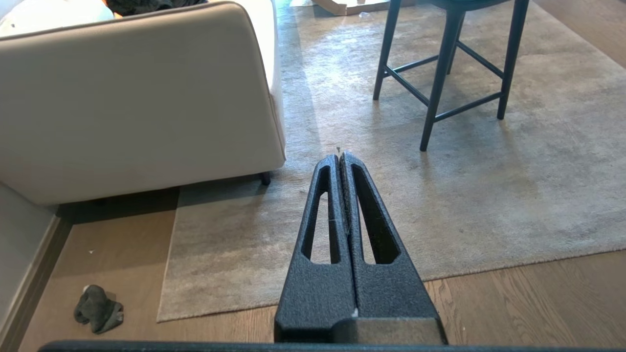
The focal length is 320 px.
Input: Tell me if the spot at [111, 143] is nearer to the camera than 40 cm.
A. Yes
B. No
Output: B.
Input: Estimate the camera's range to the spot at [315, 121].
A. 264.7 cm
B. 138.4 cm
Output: B.
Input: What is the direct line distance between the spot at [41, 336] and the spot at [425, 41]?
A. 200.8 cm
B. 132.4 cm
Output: A.
